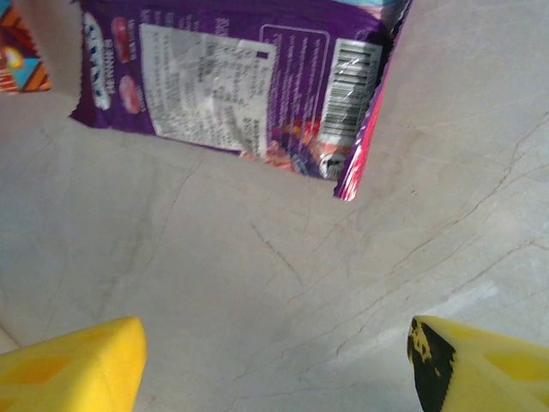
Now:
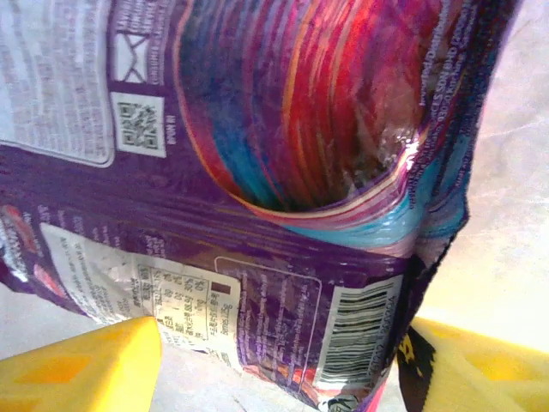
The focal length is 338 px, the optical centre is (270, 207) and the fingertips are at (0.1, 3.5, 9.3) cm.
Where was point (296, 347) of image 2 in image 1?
[308, 98]
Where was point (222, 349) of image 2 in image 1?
[256, 116]
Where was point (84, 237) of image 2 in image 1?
[172, 27]
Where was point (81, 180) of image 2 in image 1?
out of view
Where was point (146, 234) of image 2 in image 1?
[217, 17]
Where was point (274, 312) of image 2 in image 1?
[296, 69]
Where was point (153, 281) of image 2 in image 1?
[215, 57]
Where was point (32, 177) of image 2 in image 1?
out of view
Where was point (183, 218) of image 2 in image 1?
out of view
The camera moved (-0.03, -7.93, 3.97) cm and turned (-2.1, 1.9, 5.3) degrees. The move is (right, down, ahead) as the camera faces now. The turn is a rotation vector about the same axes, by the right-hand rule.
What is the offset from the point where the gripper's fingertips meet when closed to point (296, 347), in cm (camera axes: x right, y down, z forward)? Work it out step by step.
In image 1: (308, 98)
Lens distortion: small
With the camera's turn undone = (308, 98) rotated by (2.1, -1.9, -5.3) degrees = (286, 82)
Disparity in y = 82 − 347 = -265 px
Pixels from centre = 82 − 207 = -125 px
Depth = (focal length × move down − pixels from centre × move ahead) / disparity = (338 × (-7.93) − (-125) × 3.97) / (-265) = (-2680.34 − (-496.25)) / (-265) = -2184.09 / (-265) = 8.2 cm
Right of the camera = (x − centre x) × depth / focal length = (296 − 270) × 8.2 / 338 = 0.6 cm
Down from the camera = (y − centre y) × depth / focal length = (347 − 207) × 8.2 / 338 = 3.4 cm
From the fingertips = (right, down, depth) − fingertips = (0.6, 3.4, 8.2) − (0.1, 3.5, 9.3) = (0.5, -0.1, -1.1) cm
Would closing now pinch that exact spot? yes
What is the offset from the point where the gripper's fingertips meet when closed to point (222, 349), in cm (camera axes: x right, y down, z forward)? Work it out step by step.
In image 1: (256, 116)
Lens distortion: small
With the camera's turn undone = (256, 116) rotated by (2.1, -1.9, -5.3) degrees = (236, 105)
Disparity in y = 105 − 349 = -244 px
Pixels from centre = 105 − 207 = -102 px
Depth = (focal length × move down − pixels from centre × move ahead) / disparity = (338 × (-7.93) − (-102) × 3.97) / (-244) = (-2680.34 − (-404.94)) / (-244) = -2275.4 / (-244) = 9.3 cm
Right of the camera = (x − centre x) × depth / focal length = (222 − 270) × 9.3 / 338 = -1.3 cm
Down from the camera = (y − centre y) × depth / focal length = (349 − 207) × 9.3 / 338 = 3.9 cm
From the fingertips = (right, down, depth) − fingertips = (-1.3, 3.9, 9.3) − (0.1, 3.5, 9.3) = (-1.4, 0.4, 0.0) cm
Would closing now pinch that exact spot? yes
